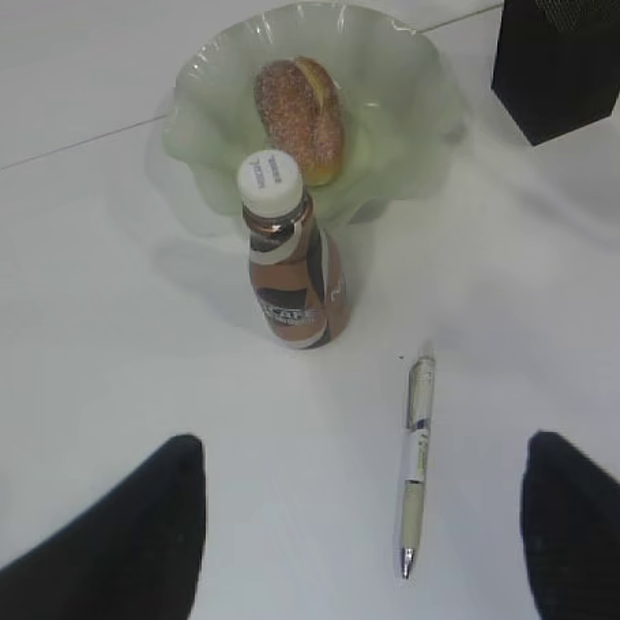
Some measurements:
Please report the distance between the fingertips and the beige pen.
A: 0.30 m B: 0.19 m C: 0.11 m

A

